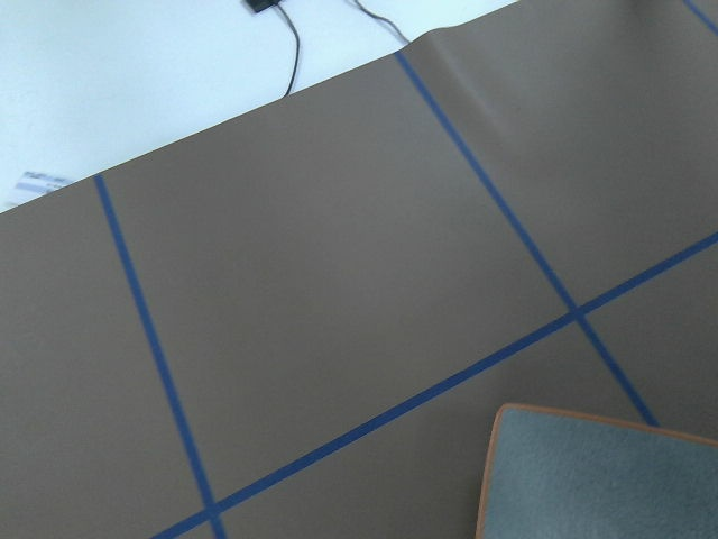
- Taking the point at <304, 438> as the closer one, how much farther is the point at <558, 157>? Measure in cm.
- 12.2 centimeters
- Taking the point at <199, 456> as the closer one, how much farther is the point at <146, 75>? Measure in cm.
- 31.4 centimeters
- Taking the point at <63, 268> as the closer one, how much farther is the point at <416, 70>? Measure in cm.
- 10.6 centimeters
